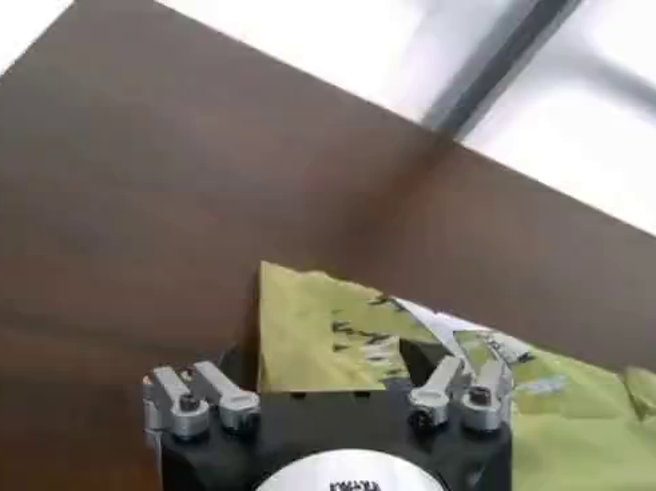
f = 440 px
The white label @ column 442, row 324 has a depth from the camera of 35.9 cm.
As the crow flies, the white label @ column 442, row 324 to the spot at column 62, row 118 is 33.4 cm.
The distance from the camera to the spot at column 617, row 67 is 72.4 cm.
The z-distance from the camera to the spot at column 416, row 168 is 51.0 cm.
